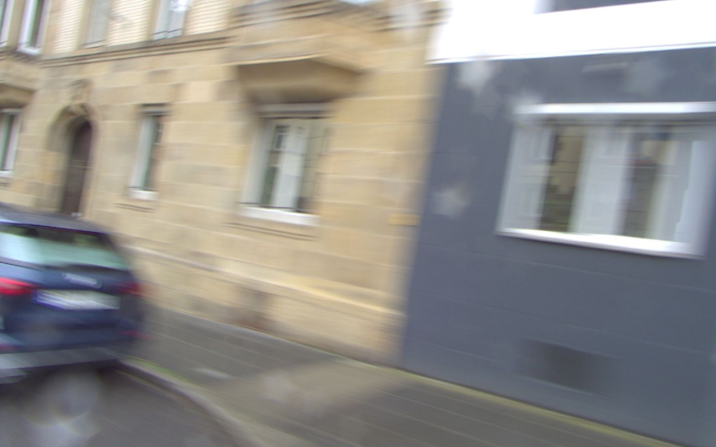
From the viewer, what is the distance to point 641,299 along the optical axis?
5180 mm

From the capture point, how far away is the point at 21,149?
13339mm

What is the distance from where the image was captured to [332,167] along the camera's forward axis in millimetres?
7617

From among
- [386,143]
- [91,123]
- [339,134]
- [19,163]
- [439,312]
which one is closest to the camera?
[439,312]

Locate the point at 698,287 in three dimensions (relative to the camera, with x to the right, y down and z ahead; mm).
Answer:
(3414, 627, 4910)

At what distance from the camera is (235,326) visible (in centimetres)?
810

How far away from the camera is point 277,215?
845 cm

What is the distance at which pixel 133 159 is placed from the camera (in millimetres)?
10690

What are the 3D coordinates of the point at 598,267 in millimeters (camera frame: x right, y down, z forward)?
(2643, 463, 5409)

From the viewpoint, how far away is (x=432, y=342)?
6.32 m

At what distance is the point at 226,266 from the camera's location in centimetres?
850

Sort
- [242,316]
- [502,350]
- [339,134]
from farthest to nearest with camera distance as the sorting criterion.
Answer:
1. [242,316]
2. [339,134]
3. [502,350]

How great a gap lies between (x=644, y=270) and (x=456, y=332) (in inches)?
86.9

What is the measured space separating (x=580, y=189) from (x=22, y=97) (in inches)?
554

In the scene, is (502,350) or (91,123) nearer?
(502,350)

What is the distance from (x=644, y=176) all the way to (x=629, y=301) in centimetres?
486

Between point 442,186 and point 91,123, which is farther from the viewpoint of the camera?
point 91,123

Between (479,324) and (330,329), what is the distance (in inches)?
87.2

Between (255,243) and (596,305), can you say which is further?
(255,243)

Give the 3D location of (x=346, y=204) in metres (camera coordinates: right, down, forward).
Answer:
(-0.19, -0.27, 7.37)

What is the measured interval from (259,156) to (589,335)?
19.8ft

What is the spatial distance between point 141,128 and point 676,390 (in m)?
10.5

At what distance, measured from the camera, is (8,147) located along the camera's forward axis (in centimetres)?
1488
